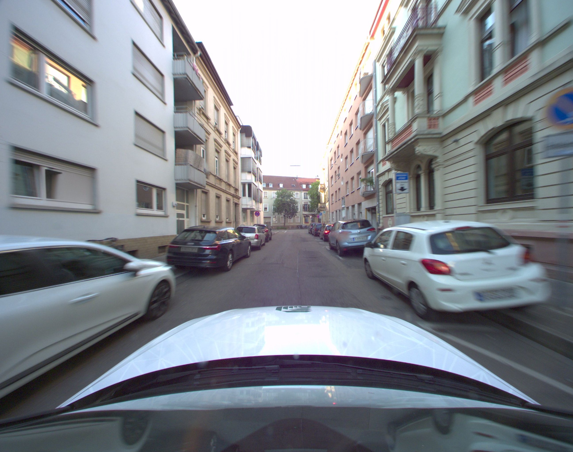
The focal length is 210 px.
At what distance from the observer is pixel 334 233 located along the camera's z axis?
10863mm

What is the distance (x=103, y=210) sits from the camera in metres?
6.87

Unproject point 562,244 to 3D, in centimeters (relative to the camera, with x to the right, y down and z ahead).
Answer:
(586, 41, 461)

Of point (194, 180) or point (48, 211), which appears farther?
point (194, 180)

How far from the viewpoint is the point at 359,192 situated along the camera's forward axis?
19.0 meters

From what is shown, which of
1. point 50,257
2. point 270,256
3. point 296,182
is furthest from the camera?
point 296,182

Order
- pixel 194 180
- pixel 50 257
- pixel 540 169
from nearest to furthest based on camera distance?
pixel 50 257, pixel 540 169, pixel 194 180

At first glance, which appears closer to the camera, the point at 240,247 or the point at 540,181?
the point at 540,181

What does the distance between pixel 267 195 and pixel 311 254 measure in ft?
184

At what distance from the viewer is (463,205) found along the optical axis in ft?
24.1

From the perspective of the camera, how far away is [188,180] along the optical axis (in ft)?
36.4

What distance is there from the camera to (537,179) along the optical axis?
5.08 metres

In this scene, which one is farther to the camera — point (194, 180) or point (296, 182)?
point (296, 182)

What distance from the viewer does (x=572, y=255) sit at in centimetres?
445

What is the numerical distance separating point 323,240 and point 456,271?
15.2 m

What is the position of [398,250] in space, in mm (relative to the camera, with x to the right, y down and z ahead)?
(2039, 475, 4030)

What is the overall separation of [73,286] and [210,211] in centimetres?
1366

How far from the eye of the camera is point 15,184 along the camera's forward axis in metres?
4.75

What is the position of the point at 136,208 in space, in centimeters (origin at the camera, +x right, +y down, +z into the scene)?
(-598, -63, 833)

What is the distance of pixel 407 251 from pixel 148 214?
9.50 meters

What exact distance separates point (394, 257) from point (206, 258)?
5.05 metres

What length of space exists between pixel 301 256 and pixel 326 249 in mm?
3014

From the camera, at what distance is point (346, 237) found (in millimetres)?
9431
